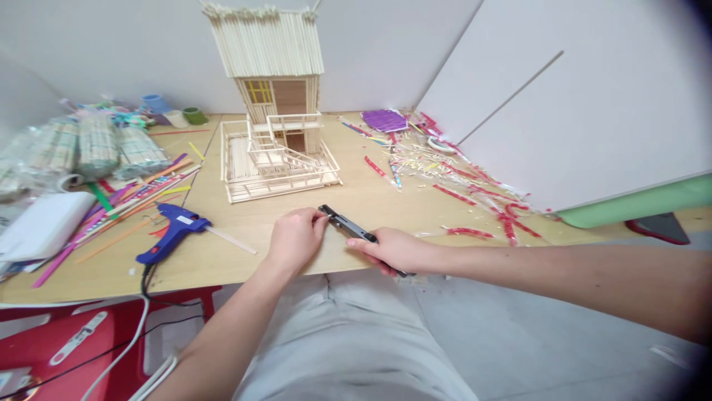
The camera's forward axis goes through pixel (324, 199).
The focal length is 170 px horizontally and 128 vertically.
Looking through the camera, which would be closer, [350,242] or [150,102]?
[350,242]

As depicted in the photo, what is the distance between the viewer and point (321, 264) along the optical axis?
11.29 inches

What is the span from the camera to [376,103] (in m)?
0.616

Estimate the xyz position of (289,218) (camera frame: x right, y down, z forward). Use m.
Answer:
(-0.049, 0.035, 0.241)

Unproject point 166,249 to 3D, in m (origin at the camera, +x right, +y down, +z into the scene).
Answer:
(-0.245, 0.102, 0.269)

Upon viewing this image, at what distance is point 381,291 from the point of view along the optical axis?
359mm

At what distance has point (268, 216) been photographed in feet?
1.094

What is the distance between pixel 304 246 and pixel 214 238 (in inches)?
6.81

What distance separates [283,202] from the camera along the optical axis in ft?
1.178

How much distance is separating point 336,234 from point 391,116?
0.560m

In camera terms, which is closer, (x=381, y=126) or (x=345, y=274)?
(x=345, y=274)

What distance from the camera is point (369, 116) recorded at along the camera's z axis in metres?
0.583

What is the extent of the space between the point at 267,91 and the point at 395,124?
1.333 ft

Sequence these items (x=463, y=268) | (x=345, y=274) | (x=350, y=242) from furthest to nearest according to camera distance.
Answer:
(x=345, y=274)
(x=350, y=242)
(x=463, y=268)

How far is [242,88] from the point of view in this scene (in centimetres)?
28.2

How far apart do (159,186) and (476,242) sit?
62.6cm

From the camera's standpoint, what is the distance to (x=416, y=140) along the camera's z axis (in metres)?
0.521

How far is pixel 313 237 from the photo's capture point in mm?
247

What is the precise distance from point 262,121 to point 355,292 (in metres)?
0.497

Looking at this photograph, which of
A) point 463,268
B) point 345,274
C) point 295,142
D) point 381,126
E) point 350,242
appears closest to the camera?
point 463,268

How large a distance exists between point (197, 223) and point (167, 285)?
0.395 feet

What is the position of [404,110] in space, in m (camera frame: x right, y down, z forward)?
(0.271, -0.404, 0.595)
